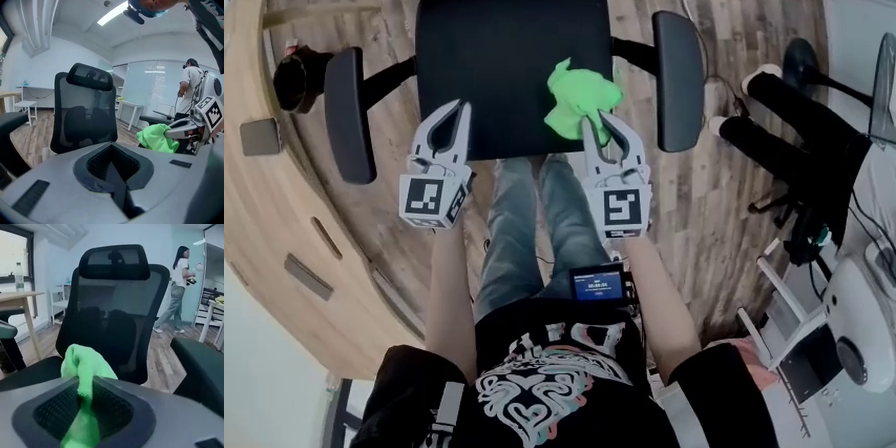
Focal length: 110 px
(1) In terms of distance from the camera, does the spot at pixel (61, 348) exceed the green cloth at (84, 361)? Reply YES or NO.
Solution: YES
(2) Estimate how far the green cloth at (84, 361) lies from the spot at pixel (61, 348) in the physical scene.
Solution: Around 528 mm
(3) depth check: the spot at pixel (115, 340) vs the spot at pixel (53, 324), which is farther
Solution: The spot at pixel (53, 324)
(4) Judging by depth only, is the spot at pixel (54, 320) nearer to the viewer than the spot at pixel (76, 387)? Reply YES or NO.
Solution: NO
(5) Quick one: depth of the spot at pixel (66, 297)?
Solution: Around 2077 mm
